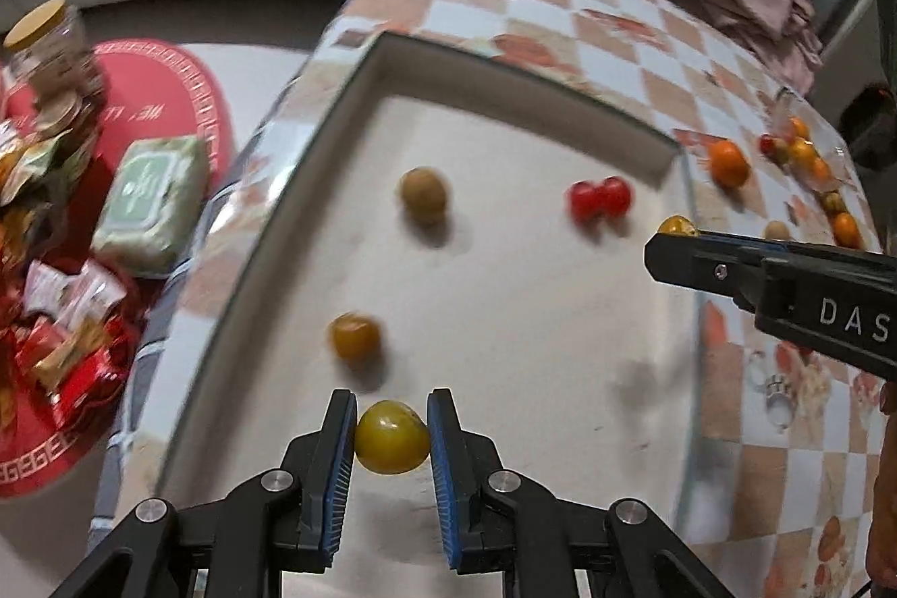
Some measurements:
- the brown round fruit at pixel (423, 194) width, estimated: 2.1 centimetres
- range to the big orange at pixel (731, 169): 22.8 centimetres
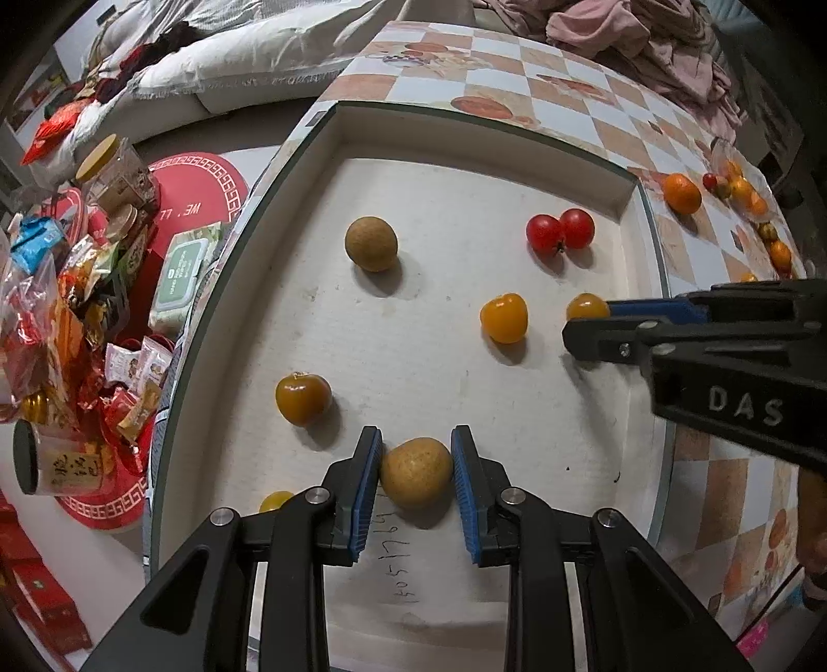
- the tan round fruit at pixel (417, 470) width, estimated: 2.7 centimetres
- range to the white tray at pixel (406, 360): 13.9 centimetres
